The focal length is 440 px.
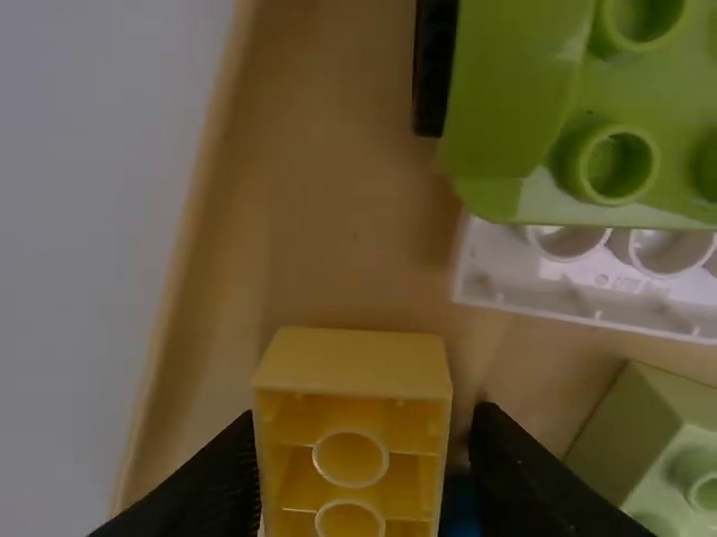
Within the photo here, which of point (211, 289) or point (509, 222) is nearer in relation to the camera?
point (509, 222)

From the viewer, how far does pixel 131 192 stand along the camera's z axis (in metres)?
0.088

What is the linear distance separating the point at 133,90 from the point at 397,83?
4.9cm

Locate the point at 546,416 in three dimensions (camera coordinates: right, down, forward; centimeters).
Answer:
(4.2, 3.4, 10.2)

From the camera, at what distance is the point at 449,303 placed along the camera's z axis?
0.092m

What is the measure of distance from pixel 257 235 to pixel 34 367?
0.225 feet

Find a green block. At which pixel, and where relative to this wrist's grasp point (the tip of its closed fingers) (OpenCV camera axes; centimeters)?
(539, 100), offset (2.0, -5.5, -4.4)

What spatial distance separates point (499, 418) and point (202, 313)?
0.066 m

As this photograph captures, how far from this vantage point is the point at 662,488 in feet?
0.273

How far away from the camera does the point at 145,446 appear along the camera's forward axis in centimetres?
11.0

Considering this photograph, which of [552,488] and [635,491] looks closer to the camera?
[552,488]

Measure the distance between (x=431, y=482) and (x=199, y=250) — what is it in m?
0.064

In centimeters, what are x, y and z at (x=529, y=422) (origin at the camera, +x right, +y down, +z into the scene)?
(3.8, 3.5, 10.3)

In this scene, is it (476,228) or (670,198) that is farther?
(476,228)

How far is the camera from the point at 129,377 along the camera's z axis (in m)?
0.104

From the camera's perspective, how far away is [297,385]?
7.1cm

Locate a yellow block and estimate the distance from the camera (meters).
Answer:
[350, 420], 0.074 meters

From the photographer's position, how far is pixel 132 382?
0.344ft

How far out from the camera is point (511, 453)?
2.76 inches
